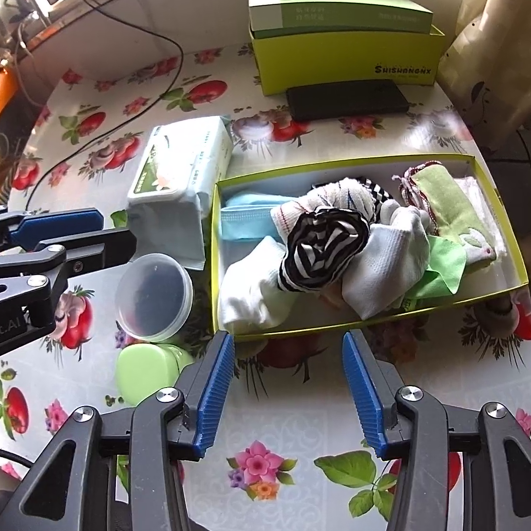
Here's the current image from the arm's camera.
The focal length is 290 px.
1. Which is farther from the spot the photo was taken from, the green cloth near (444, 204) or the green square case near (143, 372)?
green cloth
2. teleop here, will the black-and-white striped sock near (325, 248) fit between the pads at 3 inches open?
yes
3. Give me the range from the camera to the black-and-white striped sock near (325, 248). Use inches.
8.0
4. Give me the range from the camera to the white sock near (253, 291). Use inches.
8.2
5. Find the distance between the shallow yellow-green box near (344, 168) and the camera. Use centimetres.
27.7
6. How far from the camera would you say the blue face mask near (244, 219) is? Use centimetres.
25.8
